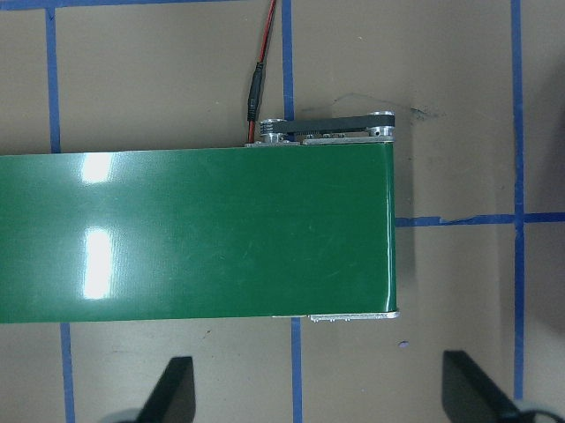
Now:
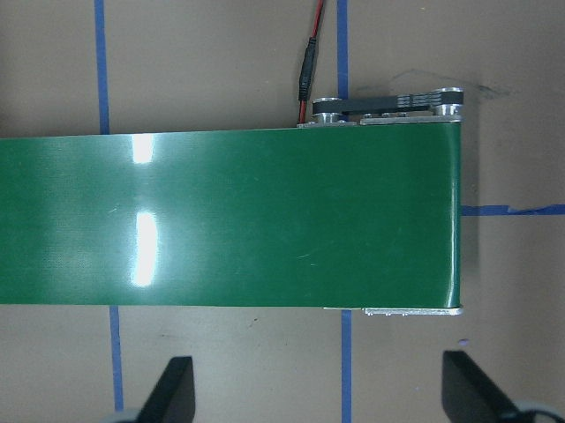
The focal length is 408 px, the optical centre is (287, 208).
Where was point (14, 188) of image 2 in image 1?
out of view
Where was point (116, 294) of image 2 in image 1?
[67, 311]
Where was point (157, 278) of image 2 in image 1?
[109, 293]
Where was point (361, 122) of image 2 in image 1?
[304, 142]
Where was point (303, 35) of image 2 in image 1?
[250, 60]
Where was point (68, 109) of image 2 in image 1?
[17, 128]
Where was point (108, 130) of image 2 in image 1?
[59, 149]
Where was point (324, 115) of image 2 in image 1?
[271, 135]
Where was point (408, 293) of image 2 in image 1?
[350, 299]
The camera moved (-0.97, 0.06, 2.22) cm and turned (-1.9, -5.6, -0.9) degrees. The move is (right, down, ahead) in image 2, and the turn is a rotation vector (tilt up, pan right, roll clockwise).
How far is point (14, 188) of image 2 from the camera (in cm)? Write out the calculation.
In image 1: out of view, so can't triangulate
Estimated depth ≈ 35.7 cm
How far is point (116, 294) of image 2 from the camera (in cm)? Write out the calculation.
In image 1: (67, 311)
Lens distortion: small
Without the rotation = (67, 311) rotated by (1.9, 5.6, 0.9) degrees = (116, 289)
Disparity in y = 289 − 294 = -5 px, too small to triangulate
Estimated depth ≈ 35.5 cm
